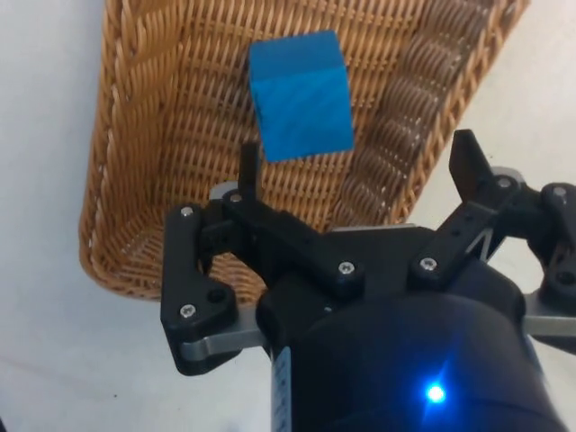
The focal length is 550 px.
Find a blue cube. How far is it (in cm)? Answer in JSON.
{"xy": [299, 80], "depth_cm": 27.3}
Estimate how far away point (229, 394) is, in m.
0.546
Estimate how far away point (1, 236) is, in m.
0.413
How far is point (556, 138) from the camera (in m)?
0.379
